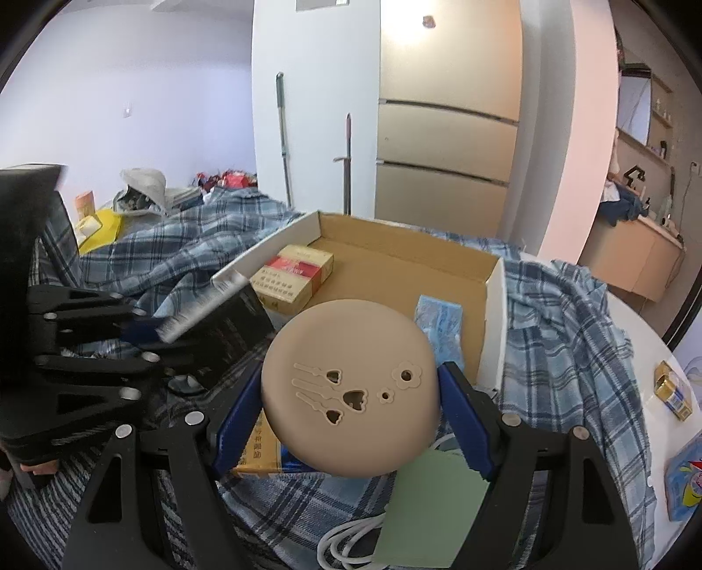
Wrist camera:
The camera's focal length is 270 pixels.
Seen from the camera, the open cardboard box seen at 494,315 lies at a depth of 21.7 centimetres.
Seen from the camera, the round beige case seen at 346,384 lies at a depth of 10.4 centimetres.
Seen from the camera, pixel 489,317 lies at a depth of 23.2 centimetres.
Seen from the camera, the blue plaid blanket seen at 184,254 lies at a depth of 28.8 centimetres.
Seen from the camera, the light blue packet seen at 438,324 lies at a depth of 20.4 centimetres.
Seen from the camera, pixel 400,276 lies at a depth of 29.9 centimetres.
